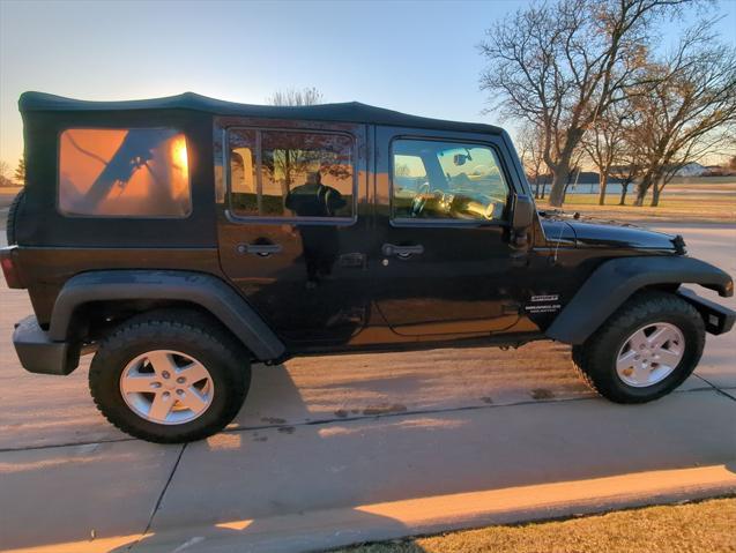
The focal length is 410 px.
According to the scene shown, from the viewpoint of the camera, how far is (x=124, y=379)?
2.40 meters

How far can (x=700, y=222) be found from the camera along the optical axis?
16.2m

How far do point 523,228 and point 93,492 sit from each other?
2.88 metres

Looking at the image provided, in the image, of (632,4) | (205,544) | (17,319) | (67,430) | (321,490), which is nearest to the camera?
(205,544)

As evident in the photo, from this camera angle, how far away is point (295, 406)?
2.91 m

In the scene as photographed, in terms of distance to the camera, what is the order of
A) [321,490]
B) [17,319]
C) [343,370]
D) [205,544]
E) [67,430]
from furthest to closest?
1. [17,319]
2. [343,370]
3. [67,430]
4. [321,490]
5. [205,544]

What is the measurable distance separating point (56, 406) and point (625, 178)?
155 feet

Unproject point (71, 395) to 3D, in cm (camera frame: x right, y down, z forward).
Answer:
(-216, 87, 299)

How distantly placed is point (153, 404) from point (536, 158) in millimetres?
49935

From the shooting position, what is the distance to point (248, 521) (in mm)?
1975

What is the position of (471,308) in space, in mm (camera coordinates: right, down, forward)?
(703, 219, 2777)

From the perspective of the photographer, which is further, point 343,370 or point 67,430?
point 343,370

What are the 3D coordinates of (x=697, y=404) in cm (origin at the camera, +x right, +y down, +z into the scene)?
(237, 92, 295)

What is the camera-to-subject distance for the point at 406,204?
8.41ft

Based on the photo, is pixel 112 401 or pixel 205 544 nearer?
pixel 205 544

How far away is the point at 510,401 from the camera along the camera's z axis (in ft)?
9.79

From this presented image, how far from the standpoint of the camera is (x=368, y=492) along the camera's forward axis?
2.14 meters

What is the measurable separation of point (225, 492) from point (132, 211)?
160 centimetres

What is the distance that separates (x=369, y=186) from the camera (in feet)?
8.08

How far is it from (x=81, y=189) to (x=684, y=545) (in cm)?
338

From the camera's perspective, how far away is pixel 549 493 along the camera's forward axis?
83.0 inches

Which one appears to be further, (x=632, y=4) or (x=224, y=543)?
(x=632, y=4)

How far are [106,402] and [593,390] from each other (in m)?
3.30
